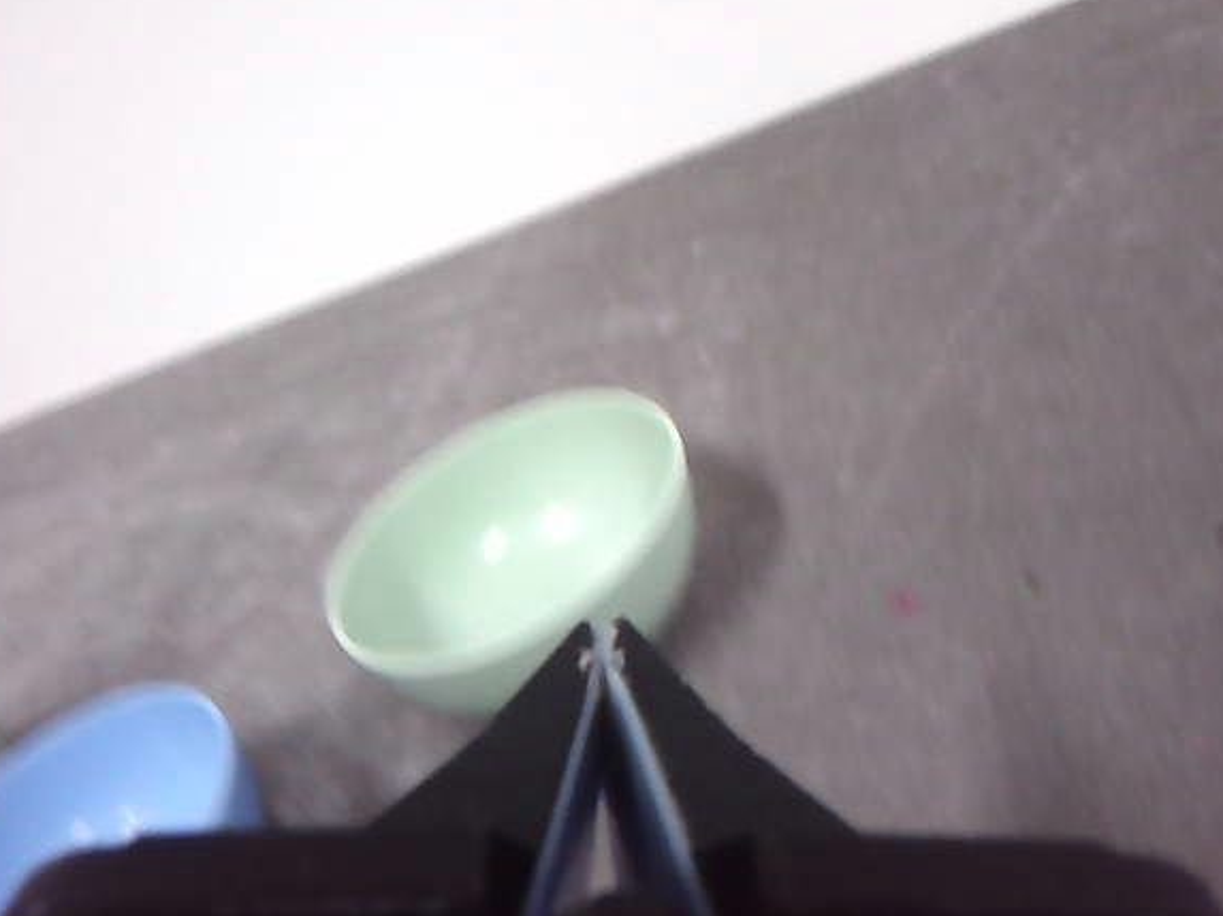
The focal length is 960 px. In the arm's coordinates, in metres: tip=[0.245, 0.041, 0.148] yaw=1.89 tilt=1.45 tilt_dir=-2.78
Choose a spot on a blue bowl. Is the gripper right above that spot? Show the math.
Blue bowl: at (144, 761)
Where the gripper would land: below the image
Offset right in the image ≈ -0.215 m
Offset up in the image ≈ 0.148 m
Image right, in the arm's axes = (cos(yaw), sin(yaw)) = (cos(1.89), sin(1.89)) = (-0.314, 0.949)
Image up, in the arm's axes = (-sin(yaw), cos(yaw)) = (-0.949, -0.314)
Move = offset right × image right + offset up × image up = -0.215 × (-0.314, 0.949) + 0.148 × (-0.949, -0.314) = (-0.073, -0.251) m
New position = tip + move = (0.245, 0.041) + (-0.073, -0.251) = (0.172, -0.210) m
Distance to move = √((-0.073)² + (-0.251)²) = 0.261 m
Lined up (within 0.02 m)? 0.261 ≥ 0.02, so no
